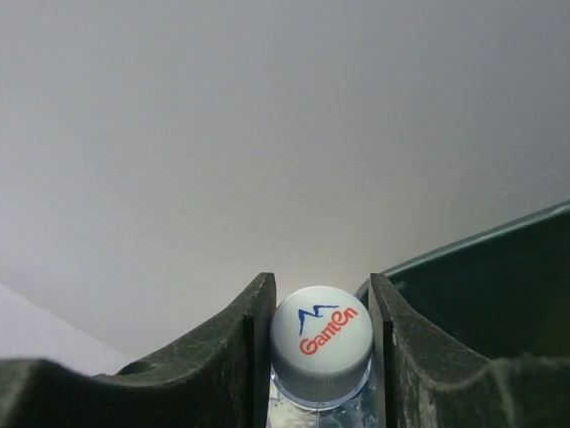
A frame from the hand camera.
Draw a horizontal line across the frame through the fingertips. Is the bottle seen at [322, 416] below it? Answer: yes
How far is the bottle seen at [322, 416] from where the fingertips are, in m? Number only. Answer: 0.043
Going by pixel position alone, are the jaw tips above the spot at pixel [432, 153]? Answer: no
